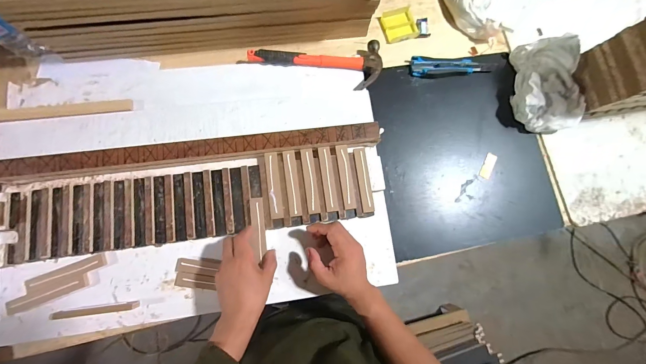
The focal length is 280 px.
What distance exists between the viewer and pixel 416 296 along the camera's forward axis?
1.209 m

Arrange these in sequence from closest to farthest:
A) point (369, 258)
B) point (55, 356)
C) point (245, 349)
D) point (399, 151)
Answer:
1. point (245, 349)
2. point (369, 258)
3. point (399, 151)
4. point (55, 356)

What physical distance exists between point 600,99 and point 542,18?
8.66 inches

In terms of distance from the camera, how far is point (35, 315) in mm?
422

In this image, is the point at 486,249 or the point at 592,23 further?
the point at 486,249

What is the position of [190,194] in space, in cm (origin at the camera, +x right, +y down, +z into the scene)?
(-22.1, 2.1, 45.8)

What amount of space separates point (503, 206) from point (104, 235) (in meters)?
0.688

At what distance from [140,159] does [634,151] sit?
0.933 metres

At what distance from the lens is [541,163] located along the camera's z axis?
549mm

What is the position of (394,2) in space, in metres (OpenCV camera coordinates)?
(0.153, -0.384, 0.590)

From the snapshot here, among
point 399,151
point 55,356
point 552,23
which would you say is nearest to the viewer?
point 399,151

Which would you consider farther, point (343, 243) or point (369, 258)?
point (369, 258)

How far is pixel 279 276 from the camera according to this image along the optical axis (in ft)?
1.494

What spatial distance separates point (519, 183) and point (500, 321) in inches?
43.50

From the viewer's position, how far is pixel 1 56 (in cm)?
51.2

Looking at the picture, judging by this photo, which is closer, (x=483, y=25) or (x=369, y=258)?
(x=369, y=258)

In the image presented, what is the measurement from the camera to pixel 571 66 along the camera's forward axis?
509 millimetres

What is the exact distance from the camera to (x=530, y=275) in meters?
1.338

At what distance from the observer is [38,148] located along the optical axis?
17.66 inches

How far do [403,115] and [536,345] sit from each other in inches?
56.95

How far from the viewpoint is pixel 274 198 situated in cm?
46.1

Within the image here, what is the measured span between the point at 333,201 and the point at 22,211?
0.491 m

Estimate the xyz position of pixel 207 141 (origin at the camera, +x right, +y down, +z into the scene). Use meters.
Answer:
(-0.193, -0.068, 0.460)
